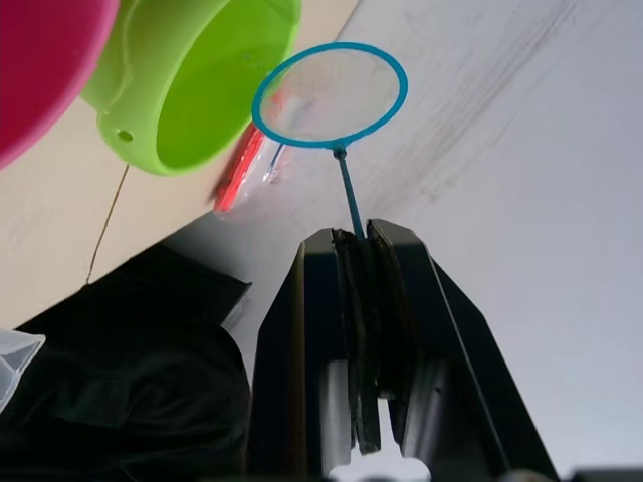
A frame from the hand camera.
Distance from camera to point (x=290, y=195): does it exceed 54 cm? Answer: Yes.
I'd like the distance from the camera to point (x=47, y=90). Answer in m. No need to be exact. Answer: 0.11
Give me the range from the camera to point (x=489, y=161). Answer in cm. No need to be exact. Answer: 66
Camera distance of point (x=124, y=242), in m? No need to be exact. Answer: 0.39
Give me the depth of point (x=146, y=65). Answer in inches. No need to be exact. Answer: 6
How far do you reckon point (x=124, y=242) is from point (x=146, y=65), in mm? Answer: 284
